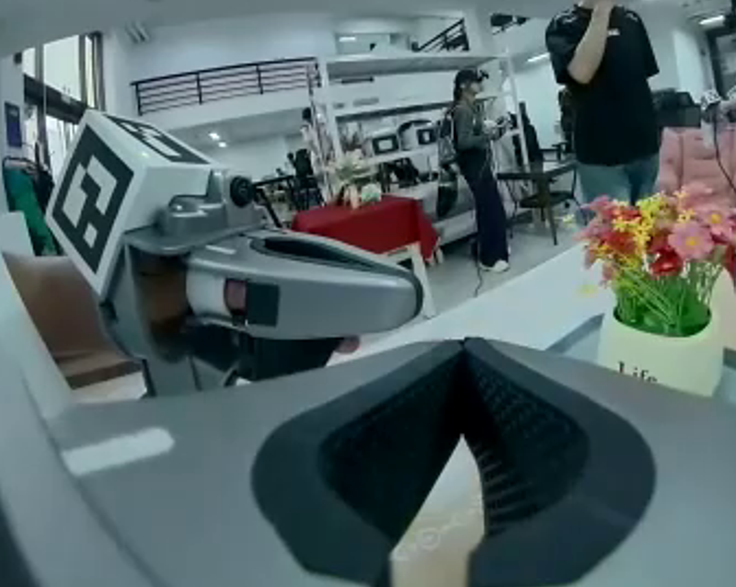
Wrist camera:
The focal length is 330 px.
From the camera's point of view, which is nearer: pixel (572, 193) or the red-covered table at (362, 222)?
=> The red-covered table at (362, 222).
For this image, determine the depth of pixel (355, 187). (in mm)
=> 1997 mm.
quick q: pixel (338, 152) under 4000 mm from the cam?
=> Yes.
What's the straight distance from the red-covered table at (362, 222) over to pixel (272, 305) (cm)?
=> 168 cm.
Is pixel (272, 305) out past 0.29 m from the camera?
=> No.
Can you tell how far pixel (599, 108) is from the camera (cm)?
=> 87 cm.
